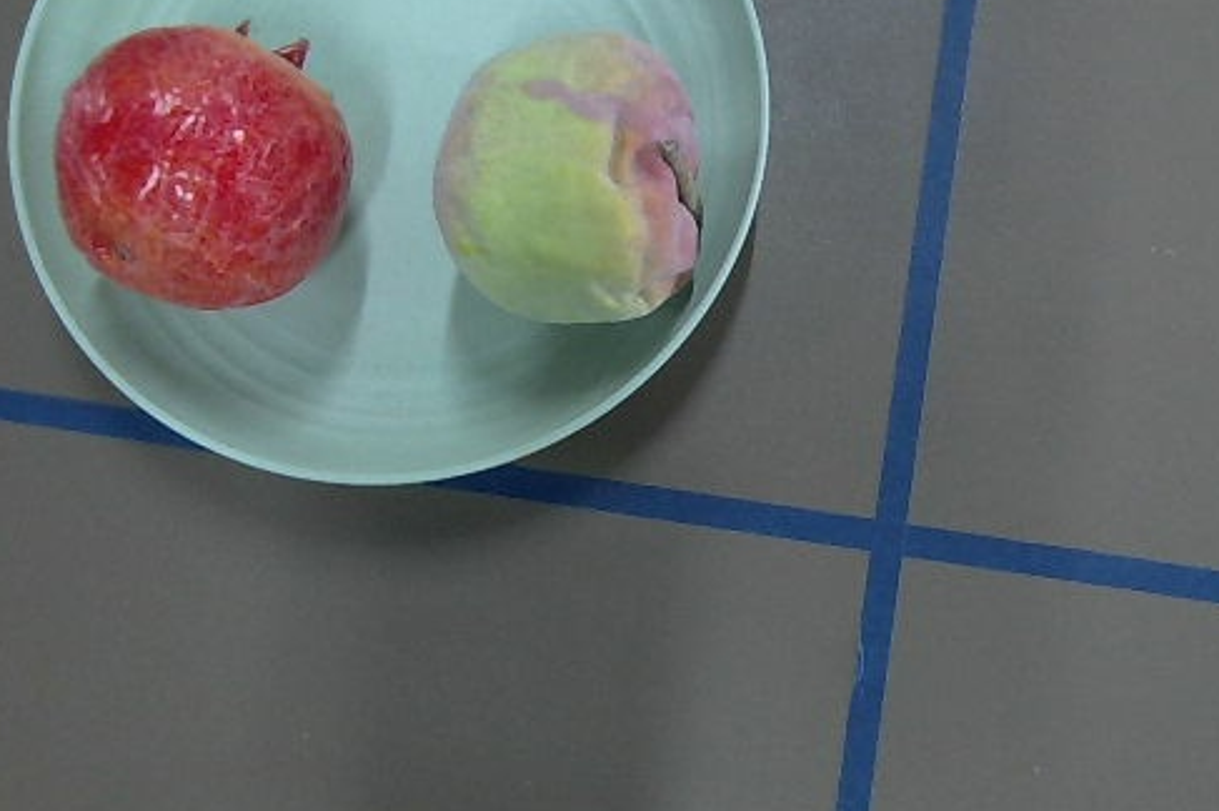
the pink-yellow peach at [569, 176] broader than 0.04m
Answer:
yes
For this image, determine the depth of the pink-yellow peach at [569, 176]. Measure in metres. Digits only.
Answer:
0.301
